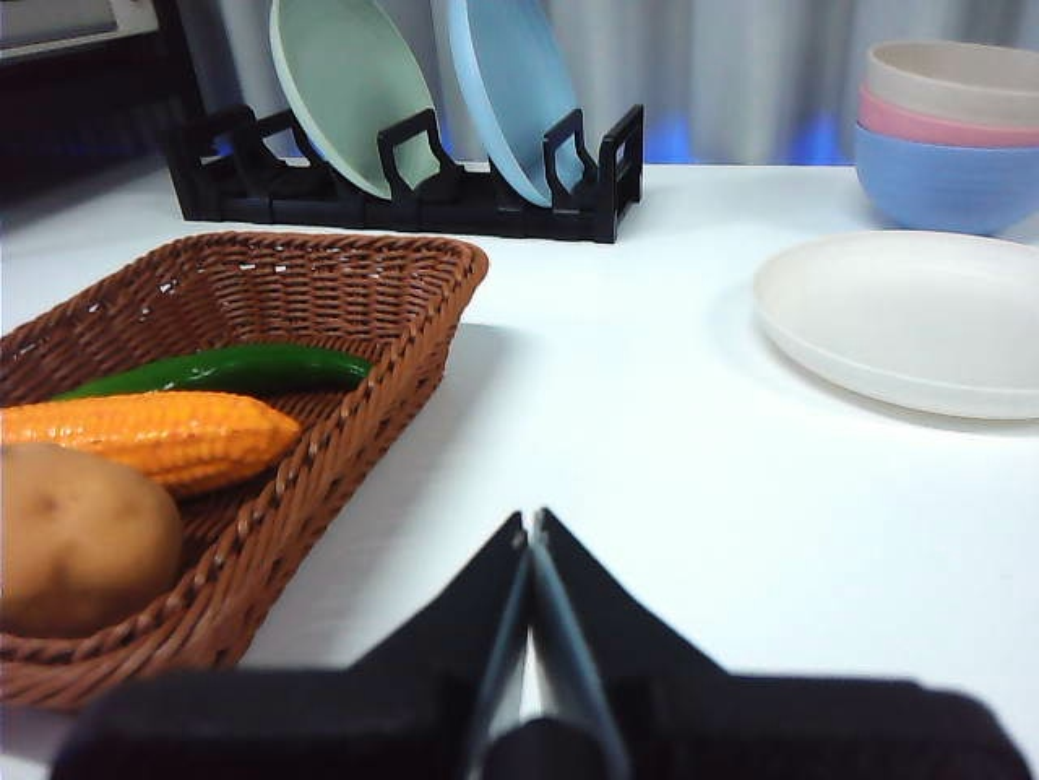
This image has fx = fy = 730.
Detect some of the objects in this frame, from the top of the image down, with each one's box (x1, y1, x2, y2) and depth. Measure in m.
light blue plate: [448, 0, 583, 206]; 0.610 m
light green plate: [269, 0, 440, 198]; 0.630 m
beige bowl: [865, 41, 1039, 127]; 0.564 m
pink bowl: [859, 84, 1039, 148]; 0.504 m
black dish rack: [166, 106, 645, 244]; 0.696 m
blue bowl: [856, 125, 1039, 236]; 0.486 m
white plate: [753, 231, 1039, 419]; 0.422 m
brown wicker basket: [0, 232, 487, 710]; 0.414 m
green chili pepper: [55, 343, 372, 400]; 0.353 m
yellow corn cob: [0, 392, 300, 497]; 0.276 m
brown potato: [0, 444, 182, 637]; 0.217 m

